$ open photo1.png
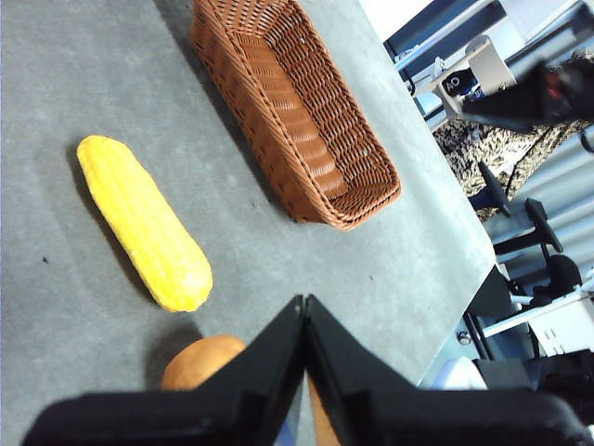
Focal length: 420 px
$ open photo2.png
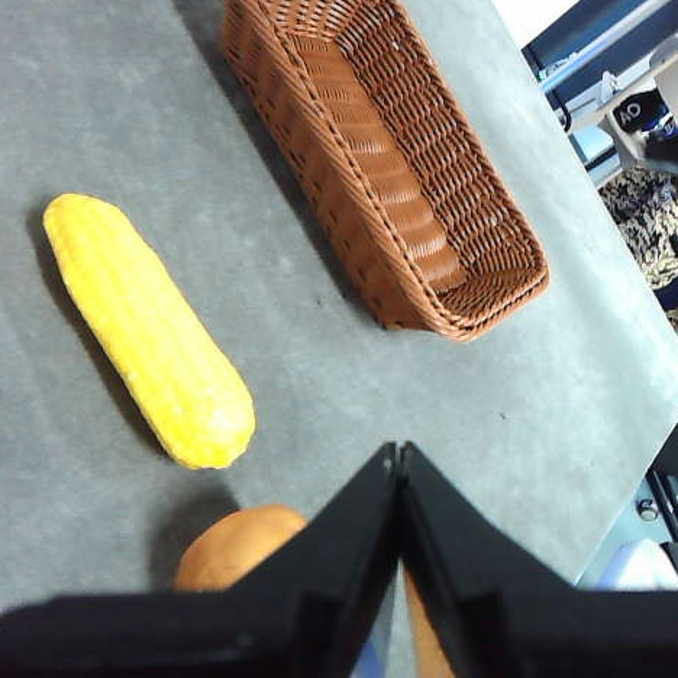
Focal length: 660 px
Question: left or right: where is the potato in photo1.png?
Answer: left

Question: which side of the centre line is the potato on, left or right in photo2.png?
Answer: left

